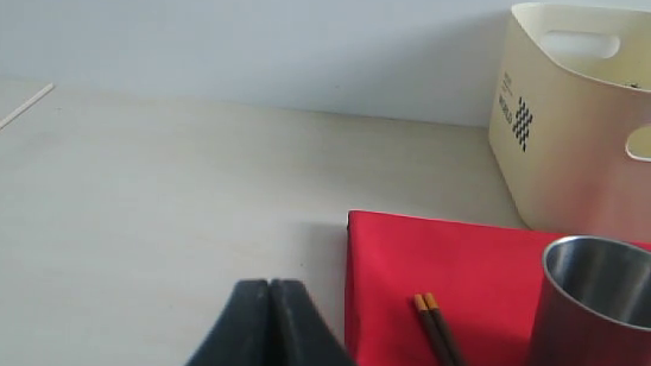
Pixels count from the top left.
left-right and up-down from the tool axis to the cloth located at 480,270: Right: 14 centimetres / down: 14 centimetres.
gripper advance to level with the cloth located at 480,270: 25 centimetres.
